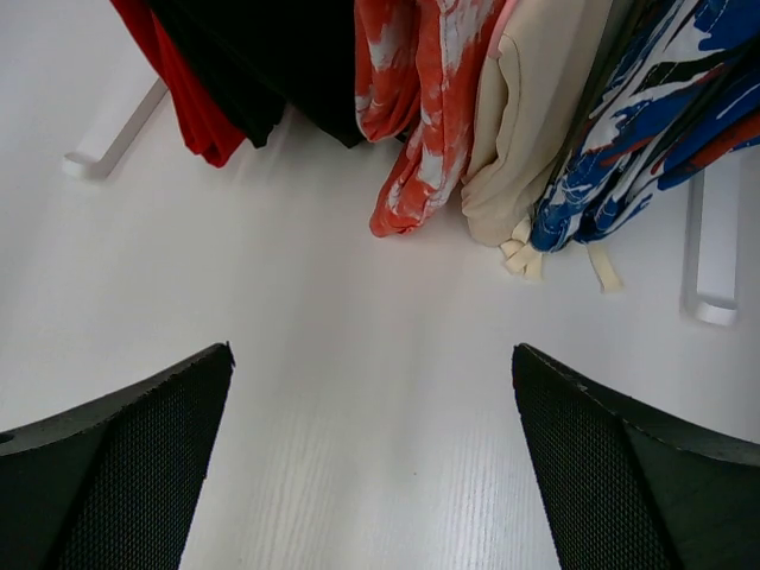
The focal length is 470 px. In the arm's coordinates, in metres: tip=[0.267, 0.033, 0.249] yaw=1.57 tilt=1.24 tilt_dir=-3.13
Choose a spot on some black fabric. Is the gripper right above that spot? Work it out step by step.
Black fabric: at (259, 56)
Where the gripper would land: (384, 420)
Offset right in the image ≈ -0.073 m
Offset up in the image ≈ 0.199 m
Image right, in the arm's axes = (cos(yaw), sin(yaw)) = (cos(1.57), sin(1.57)) = (0.001, 1.000)
Image up, in the arm's axes = (-sin(yaw), cos(yaw)) = (-1.000, 0.001)
Move = offset right × image right + offset up × image up = -0.073 × (0.001, 1.000) + 0.199 × (-1.000, 0.001) = (-0.199, -0.073) m
Goal = tip + move = (0.267, 0.033) + (-0.199, -0.073) = (0.068, -0.040) m
Length of the move = √((-0.199)² + (-0.073)²) = 0.212 m
Lined up (within 0.02 m)? 0.212 ≥ 0.02, so no
